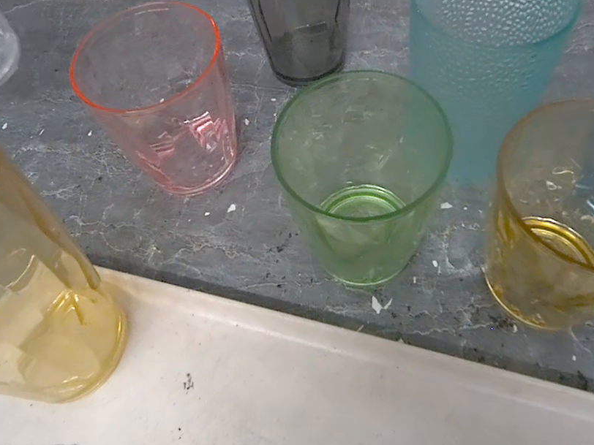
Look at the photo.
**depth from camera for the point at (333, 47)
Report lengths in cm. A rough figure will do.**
About 35 centimeters.

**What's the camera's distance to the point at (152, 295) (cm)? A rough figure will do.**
That's 30 centimeters.

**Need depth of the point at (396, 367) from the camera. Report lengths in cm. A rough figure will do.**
Maybe 26 centimeters.

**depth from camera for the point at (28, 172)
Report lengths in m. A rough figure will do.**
I'd estimate 0.36 meters.

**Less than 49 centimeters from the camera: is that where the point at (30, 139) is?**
yes

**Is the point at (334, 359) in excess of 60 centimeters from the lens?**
no

